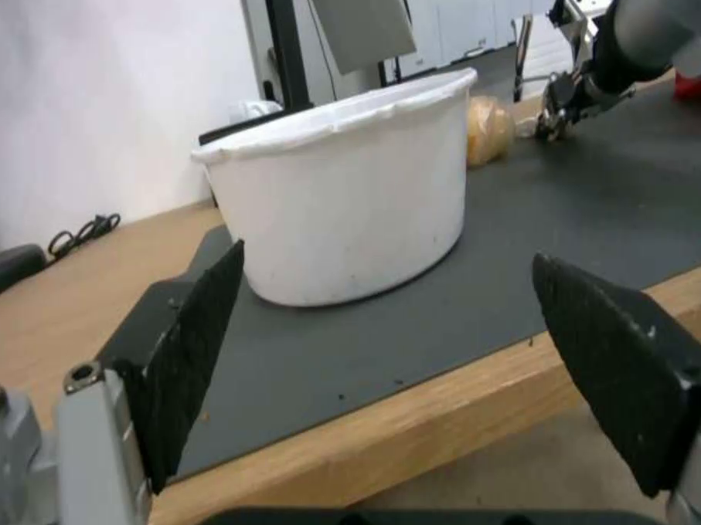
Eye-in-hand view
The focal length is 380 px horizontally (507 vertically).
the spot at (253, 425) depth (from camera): 194 millimeters
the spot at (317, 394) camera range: 200 millimeters
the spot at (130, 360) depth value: 81 millimeters
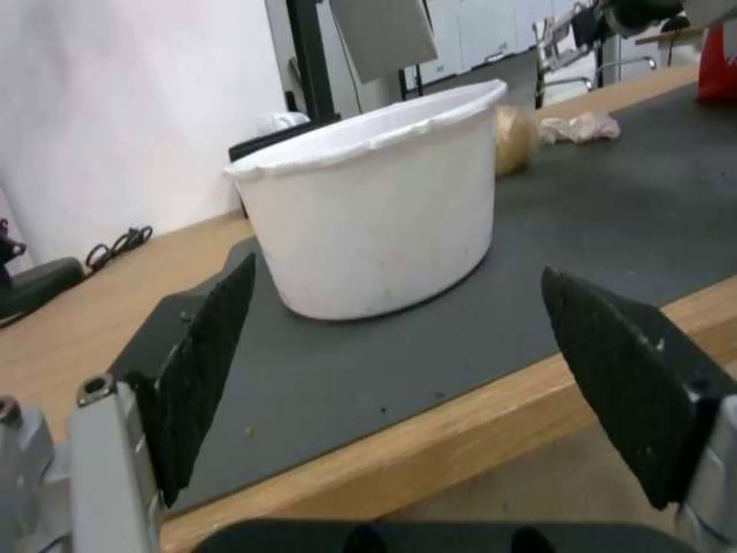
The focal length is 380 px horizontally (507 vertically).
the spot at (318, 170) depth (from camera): 219 millimeters
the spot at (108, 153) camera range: 707 millimeters
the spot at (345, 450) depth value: 187 millimeters
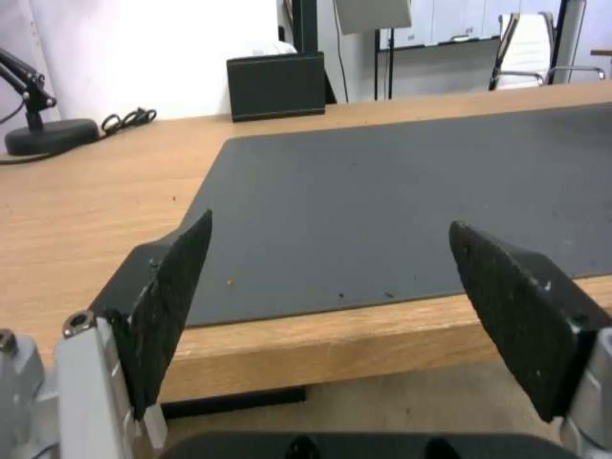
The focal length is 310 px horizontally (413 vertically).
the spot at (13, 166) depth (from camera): 486 millimeters
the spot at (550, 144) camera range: 390 millimeters
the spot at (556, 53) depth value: 2826 millimeters
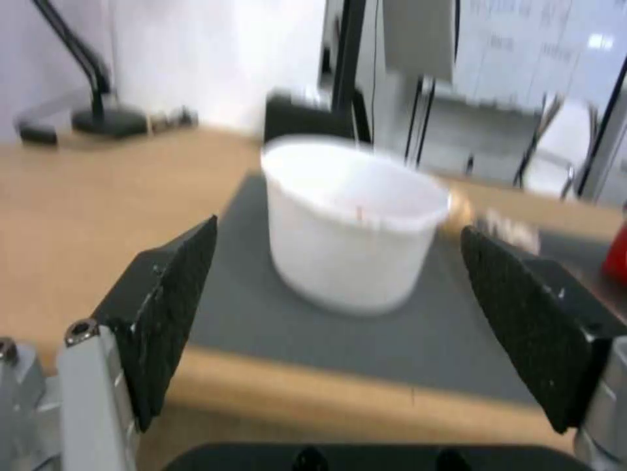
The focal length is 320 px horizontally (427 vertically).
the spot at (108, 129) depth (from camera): 648 millimeters
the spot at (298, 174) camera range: 462 millimeters
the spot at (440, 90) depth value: 2714 millimeters
